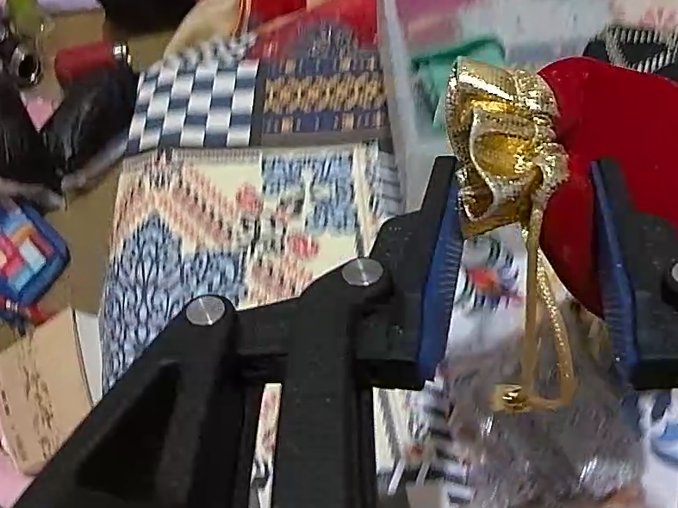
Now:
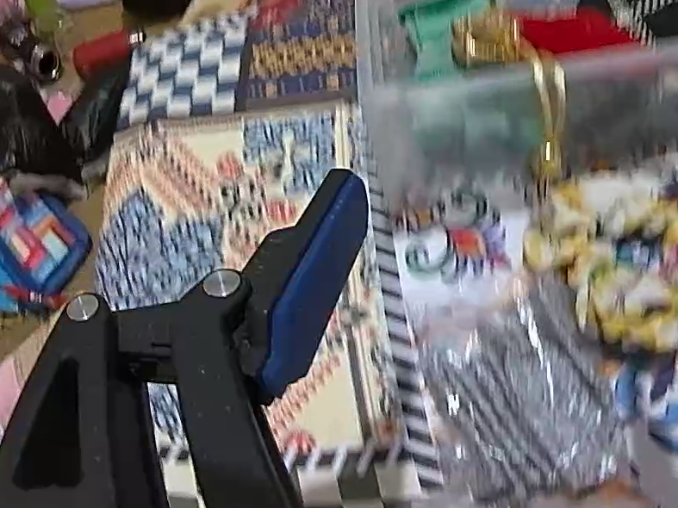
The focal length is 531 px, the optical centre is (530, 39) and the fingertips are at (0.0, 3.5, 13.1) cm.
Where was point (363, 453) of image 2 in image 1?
[393, 473]
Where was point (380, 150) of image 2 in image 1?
[401, 192]
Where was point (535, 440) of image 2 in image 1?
[559, 456]
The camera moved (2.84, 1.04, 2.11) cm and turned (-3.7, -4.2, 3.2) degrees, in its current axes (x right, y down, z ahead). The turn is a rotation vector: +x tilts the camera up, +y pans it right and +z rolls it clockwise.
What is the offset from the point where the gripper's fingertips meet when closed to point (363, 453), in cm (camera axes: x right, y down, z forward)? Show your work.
Same point in image 1: (393, 473)
Lens distortion: too large to triangulate
Estimated depth ~ 14.0 cm
Right of the camera ~ -6.0 cm
Down from the camera ~ 14.8 cm
From the fingertips = (right, down, depth) - fingertips = (-6.0, 14.8, 14.0) - (0.0, 3.5, 13.1) = (-6.0, 11.3, 0.9) cm
Between the fingers? no
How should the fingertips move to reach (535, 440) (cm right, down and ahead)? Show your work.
Same point in image 1: (559, 456)
Lens distortion: too large to triangulate
Estimated depth ~ 15.1 cm
Right of the camera ~ 0.2 cm
Down from the camera ~ 14.4 cm
From the fingertips = (right, down, depth) - fingertips = (0.2, 14.4, 15.1) - (0.0, 3.5, 13.1) = (0.2, 10.9, 2.0) cm
Between the fingers? no
